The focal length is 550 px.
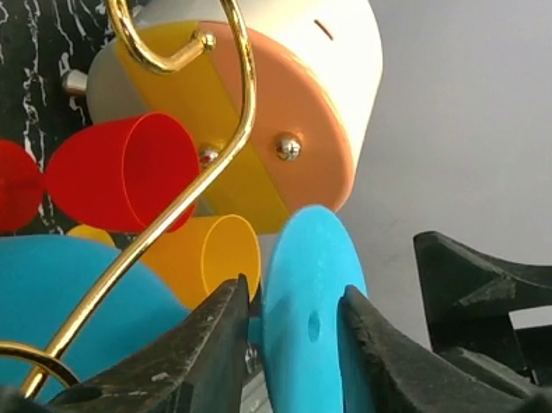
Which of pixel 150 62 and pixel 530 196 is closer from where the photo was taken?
pixel 150 62

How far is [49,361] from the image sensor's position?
0.109 meters

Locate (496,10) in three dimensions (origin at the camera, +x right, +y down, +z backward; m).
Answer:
(0.257, -0.228, -0.631)

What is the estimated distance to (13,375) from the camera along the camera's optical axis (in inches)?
7.33

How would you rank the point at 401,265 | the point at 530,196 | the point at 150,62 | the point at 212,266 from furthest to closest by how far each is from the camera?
1. the point at 401,265
2. the point at 530,196
3. the point at 212,266
4. the point at 150,62

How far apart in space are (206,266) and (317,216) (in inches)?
12.70

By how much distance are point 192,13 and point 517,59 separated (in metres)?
0.405

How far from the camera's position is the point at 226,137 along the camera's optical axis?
1.513ft

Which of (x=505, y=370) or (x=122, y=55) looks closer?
(x=505, y=370)

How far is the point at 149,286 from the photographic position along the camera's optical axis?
0.197 metres

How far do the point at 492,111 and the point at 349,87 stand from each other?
28.6 cm

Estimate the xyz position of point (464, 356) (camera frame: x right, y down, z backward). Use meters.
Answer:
(0.081, 0.064, -0.230)

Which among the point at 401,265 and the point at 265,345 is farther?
the point at 401,265

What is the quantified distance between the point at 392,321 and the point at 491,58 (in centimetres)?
37.1

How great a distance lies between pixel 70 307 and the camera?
183mm

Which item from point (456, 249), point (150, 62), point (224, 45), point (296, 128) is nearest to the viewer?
point (150, 62)

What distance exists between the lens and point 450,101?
2.211 feet

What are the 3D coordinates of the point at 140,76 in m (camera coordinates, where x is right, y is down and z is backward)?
(-0.107, -0.103, -0.443)

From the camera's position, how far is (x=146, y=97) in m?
0.457

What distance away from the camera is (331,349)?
0.166 m

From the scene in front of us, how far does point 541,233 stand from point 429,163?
16.0 cm

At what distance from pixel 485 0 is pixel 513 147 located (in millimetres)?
175

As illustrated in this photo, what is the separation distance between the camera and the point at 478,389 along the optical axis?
0.075 meters
